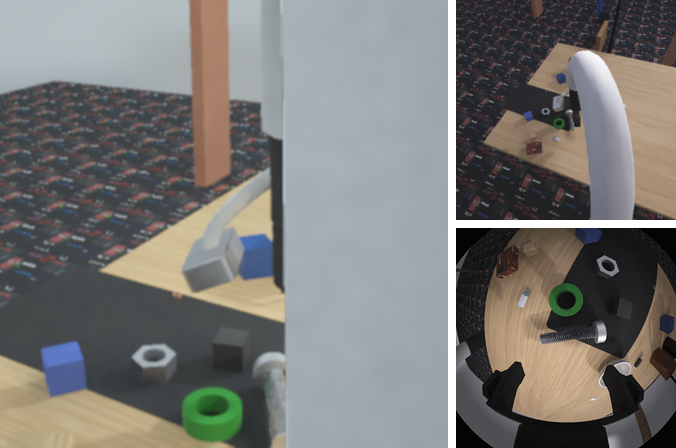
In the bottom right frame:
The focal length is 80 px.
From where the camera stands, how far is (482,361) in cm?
145.3

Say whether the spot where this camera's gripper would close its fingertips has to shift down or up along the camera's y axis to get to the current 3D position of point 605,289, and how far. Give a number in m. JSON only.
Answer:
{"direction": "up", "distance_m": 0.134}

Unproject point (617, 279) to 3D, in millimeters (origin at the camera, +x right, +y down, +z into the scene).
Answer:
(102, -115, 109)

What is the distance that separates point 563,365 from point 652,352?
0.318m

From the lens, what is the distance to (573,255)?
9.6 cm

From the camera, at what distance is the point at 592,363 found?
18.5 centimetres

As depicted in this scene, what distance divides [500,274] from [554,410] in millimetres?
602

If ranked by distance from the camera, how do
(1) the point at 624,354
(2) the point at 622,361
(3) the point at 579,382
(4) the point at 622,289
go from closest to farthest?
(4) the point at 622,289 → (2) the point at 622,361 → (1) the point at 624,354 → (3) the point at 579,382

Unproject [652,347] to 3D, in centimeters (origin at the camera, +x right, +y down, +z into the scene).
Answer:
(29.5, 3.3, 16.3)

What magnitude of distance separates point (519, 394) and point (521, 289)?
43.1cm

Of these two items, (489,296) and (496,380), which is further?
(489,296)

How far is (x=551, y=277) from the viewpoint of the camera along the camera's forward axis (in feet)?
0.387

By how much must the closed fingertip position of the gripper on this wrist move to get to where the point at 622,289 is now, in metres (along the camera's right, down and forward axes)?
(0.114, -0.139, 0.022)

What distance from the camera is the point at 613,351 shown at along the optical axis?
17.0cm

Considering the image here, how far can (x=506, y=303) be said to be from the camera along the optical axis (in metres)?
0.136

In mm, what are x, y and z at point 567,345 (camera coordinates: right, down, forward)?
(4, 16, 169)

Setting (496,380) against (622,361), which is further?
(622,361)

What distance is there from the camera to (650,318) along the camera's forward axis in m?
0.130

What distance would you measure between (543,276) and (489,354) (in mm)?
306

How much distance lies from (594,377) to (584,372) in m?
0.043

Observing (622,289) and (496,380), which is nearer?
(496,380)

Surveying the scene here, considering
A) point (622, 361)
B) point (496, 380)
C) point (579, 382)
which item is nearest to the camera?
point (496, 380)

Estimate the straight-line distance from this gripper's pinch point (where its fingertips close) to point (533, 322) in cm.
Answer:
11.3

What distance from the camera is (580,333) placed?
131mm

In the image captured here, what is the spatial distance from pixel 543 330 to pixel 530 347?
56 millimetres

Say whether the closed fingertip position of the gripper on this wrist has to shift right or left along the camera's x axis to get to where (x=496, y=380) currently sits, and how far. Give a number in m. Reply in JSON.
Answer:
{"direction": "left", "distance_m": 0.071}

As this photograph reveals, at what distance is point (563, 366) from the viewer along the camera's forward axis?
0.627ft
